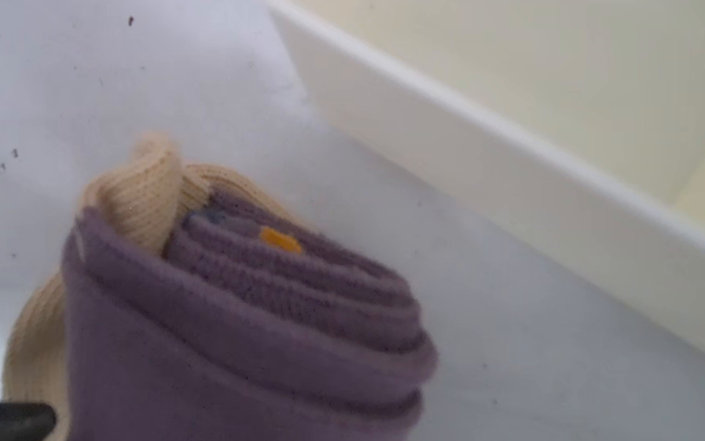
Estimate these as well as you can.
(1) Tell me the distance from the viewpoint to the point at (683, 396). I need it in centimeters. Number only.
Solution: 11.9
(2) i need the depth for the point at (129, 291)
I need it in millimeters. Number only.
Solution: 80
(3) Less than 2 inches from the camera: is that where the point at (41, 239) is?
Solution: no
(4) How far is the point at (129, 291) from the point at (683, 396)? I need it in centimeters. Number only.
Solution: 10.4
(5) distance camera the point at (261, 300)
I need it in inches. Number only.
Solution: 3.4
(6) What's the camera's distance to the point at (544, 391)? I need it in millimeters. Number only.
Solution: 119
